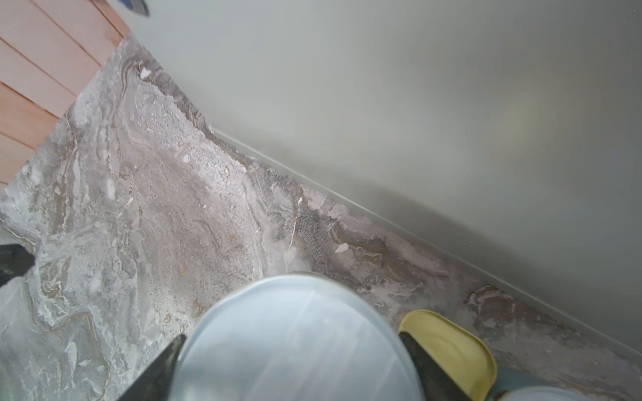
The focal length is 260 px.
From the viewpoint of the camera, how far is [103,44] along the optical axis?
0.43 m

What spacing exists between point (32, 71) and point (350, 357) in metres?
0.60

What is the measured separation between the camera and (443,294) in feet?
0.73

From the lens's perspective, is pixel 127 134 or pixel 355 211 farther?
pixel 127 134

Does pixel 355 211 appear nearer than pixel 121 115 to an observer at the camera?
Yes

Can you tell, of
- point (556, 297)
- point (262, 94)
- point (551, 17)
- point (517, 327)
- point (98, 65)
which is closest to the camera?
point (551, 17)

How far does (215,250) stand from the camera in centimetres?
26.1

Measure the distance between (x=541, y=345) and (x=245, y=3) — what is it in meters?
0.28

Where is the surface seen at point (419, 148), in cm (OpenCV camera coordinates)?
(4.2, -2.1, 11.9)

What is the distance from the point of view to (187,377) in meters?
0.07

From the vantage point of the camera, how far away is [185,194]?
28.6 centimetres

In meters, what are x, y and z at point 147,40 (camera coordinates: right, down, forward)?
(-0.126, -0.109, 0.172)

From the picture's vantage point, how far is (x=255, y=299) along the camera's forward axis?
0.251 feet

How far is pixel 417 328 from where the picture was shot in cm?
17.4

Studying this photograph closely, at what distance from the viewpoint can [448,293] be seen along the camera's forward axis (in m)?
0.22

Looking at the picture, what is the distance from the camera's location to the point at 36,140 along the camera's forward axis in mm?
394

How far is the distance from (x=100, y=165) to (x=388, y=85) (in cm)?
39.9

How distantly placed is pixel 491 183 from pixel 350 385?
93 mm

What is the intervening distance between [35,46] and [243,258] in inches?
18.88

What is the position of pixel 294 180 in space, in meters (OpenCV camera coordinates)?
(-0.030, -0.020, 0.274)

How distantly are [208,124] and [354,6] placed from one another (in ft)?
0.94

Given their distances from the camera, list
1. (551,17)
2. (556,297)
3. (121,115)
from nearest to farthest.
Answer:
(551,17)
(556,297)
(121,115)

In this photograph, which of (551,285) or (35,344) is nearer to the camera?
(551,285)
